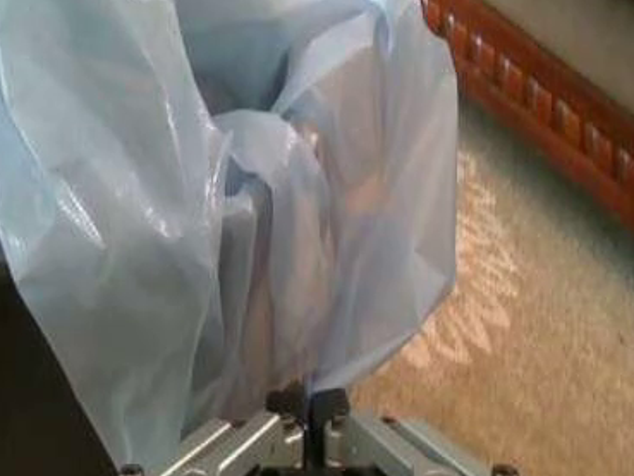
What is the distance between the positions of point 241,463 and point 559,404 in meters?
0.537

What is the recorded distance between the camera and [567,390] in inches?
24.03

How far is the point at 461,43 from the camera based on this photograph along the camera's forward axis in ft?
2.394

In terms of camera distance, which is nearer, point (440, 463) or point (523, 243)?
point (440, 463)

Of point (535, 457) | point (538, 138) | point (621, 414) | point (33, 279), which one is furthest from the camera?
point (538, 138)

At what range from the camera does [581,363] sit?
647 mm

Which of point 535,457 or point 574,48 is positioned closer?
point 535,457

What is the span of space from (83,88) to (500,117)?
0.653 meters

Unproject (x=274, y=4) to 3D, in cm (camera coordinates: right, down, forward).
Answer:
(-1.8, -7.0, 22.2)

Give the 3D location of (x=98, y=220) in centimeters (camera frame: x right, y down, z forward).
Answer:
(-5.8, -0.3, 14.3)

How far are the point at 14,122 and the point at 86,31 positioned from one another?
1.12 inches

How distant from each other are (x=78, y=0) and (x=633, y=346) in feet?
2.365

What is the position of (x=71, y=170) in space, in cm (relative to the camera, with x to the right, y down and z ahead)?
(-6.6, -1.4, 14.5)

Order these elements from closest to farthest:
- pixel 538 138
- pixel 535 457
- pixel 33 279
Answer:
pixel 33 279
pixel 535 457
pixel 538 138

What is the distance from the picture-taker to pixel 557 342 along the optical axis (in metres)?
0.650

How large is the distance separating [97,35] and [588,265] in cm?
74.9

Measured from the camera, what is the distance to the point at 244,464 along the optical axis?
13.5cm

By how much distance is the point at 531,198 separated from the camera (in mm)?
818

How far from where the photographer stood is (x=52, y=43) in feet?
0.509

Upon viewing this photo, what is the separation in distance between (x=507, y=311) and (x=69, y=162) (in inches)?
22.87

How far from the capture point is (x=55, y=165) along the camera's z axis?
14.4 cm

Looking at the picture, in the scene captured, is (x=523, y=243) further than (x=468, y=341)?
Yes

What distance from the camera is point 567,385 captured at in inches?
24.22
